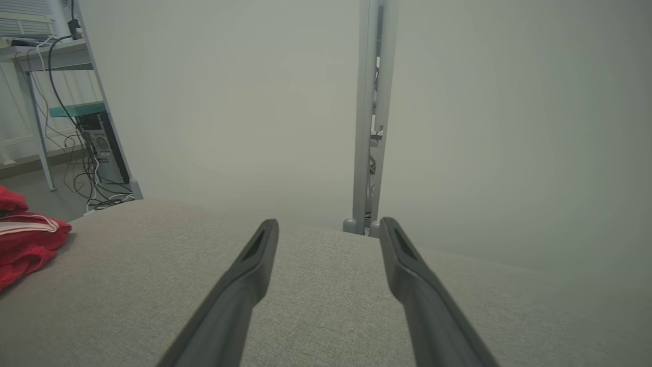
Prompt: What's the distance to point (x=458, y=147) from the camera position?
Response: Depth: 541 mm.

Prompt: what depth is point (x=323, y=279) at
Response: It's 308 mm away.

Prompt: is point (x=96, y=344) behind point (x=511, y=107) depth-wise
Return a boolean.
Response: false

